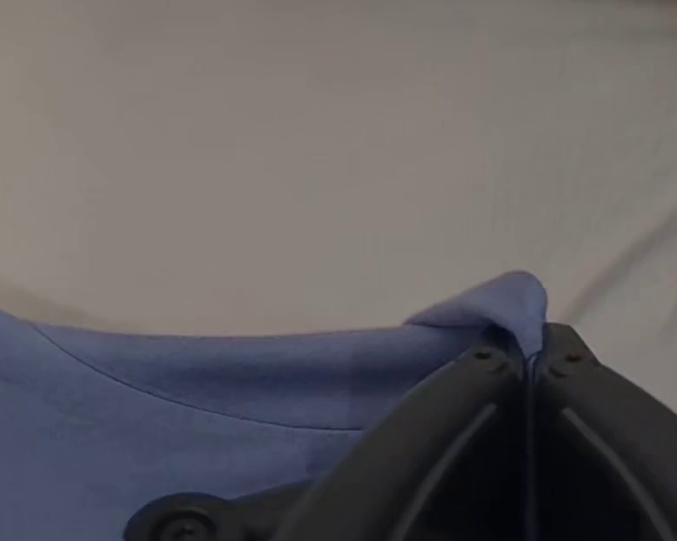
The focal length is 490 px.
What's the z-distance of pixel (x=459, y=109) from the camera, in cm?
Depth: 49.0 cm.
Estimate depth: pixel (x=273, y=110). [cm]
About 49.7 cm.
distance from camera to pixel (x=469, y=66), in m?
I'd say 0.525 m.
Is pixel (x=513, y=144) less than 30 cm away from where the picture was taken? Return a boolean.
false
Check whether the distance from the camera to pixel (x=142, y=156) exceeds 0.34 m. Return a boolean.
true
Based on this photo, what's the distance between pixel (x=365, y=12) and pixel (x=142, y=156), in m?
Close to 0.340 m.
